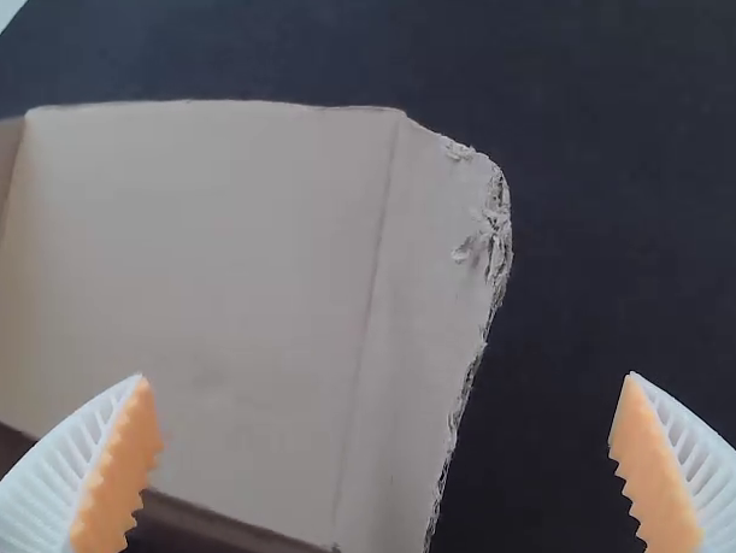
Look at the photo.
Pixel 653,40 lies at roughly 14.4 inches from the camera.
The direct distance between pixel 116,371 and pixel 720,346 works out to 9.9 inches.
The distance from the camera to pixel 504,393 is 10.9 inches.
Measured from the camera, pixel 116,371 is 8.0 inches away.
